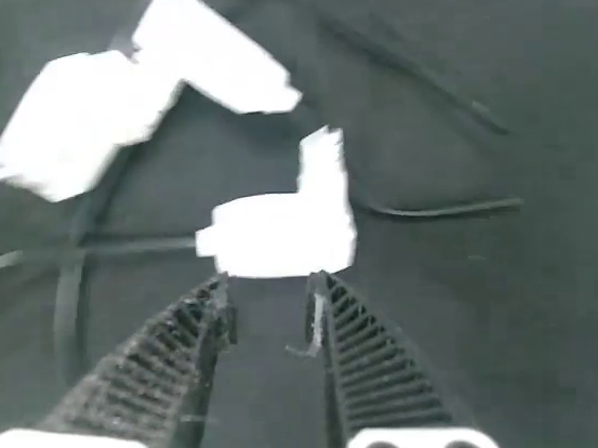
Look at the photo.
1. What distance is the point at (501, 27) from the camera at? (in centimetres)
23.3 cm
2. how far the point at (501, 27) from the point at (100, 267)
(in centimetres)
21.0 cm
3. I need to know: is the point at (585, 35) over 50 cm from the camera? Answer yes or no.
no
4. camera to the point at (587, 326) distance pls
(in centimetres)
25.2 cm
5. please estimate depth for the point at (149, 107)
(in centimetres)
19.0 cm
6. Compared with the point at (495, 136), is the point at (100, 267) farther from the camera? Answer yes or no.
no
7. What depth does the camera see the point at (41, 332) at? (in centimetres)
20.1 cm
